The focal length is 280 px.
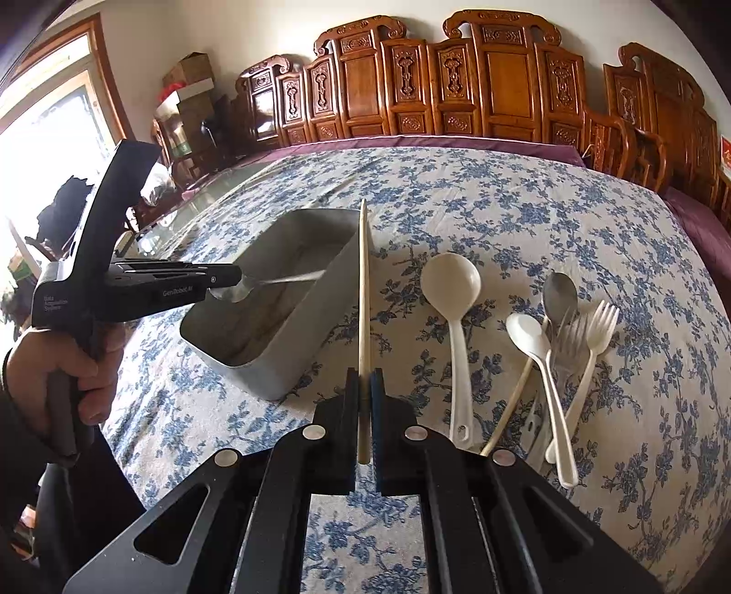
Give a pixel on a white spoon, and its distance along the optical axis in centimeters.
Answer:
(526, 333), 18.8 centimeters

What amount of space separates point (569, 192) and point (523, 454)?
0.43 m

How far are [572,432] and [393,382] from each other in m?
0.14

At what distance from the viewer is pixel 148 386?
9.84 inches

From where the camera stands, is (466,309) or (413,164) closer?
(466,309)

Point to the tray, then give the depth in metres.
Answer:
(297, 338), 0.211 metres

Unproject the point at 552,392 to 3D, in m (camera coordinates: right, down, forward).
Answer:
(0.129, 0.058, 0.156)

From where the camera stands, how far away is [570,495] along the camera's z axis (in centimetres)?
11.5

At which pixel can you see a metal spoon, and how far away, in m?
[559, 294], 0.208 m

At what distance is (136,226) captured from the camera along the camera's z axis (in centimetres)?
119.1

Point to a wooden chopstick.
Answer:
[363, 293]

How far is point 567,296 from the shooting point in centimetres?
20.8

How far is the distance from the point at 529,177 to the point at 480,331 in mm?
376

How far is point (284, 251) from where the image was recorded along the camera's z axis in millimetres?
338

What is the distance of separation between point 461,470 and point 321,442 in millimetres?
40

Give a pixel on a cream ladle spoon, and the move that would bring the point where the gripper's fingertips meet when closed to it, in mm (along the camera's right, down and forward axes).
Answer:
(449, 278), offset (76, -64, 116)

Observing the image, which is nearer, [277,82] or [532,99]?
[532,99]

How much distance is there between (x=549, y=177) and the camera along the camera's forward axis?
39.9cm

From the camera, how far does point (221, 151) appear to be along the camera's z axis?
1.48 metres

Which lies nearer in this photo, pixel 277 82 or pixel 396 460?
pixel 396 460

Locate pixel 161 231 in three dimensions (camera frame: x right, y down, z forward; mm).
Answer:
(-580, -220, 634)

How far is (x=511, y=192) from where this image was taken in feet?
1.23
